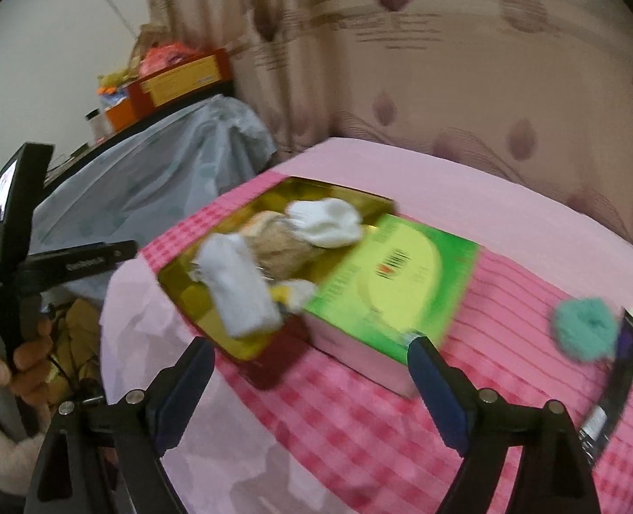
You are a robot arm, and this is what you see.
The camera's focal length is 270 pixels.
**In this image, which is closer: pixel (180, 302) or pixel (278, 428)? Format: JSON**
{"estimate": "pixel (278, 428)"}

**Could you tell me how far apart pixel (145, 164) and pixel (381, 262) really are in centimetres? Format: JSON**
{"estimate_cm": 76.6}

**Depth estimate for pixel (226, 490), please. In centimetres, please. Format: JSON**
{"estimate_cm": 13.3}

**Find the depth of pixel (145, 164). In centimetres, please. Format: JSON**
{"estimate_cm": 65.3}

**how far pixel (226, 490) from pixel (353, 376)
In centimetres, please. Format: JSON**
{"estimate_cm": 13.2}

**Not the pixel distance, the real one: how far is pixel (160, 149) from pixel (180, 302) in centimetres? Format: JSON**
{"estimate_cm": 61.7}

